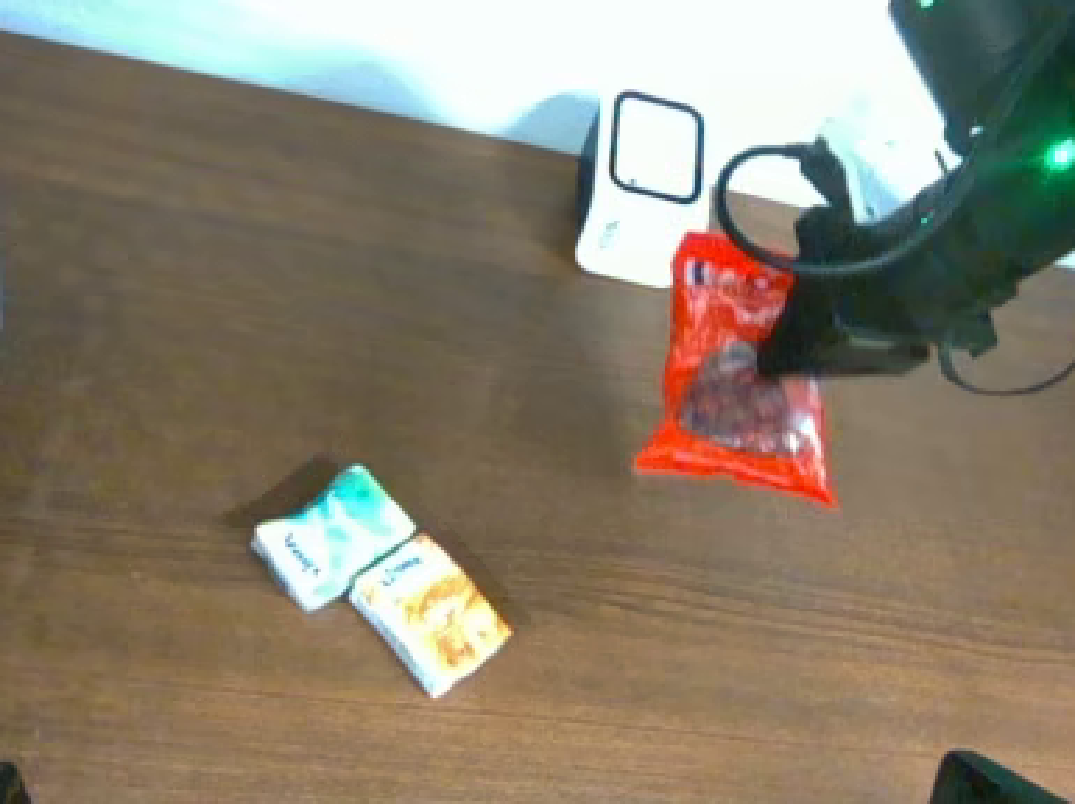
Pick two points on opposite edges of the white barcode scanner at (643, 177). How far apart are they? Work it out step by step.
Actual span ≈ 13.8 cm
Edges: (640, 282), (646, 93)
Apparent span = √((646 − 640)² + (282 − 93)²) = 189 px
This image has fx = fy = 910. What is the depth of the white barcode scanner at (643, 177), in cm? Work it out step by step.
Depth = focal length × actual span / apparent span = 910 × 13.8 / 189 = 66.4 cm
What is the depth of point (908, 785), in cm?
53.8
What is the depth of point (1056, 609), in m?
0.639
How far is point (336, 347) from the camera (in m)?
0.592
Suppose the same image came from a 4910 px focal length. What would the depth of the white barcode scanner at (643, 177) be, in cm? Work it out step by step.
Depth = focal length × actual span / apparent span = 4910 × 13.8 / 189 = 358.5 cm
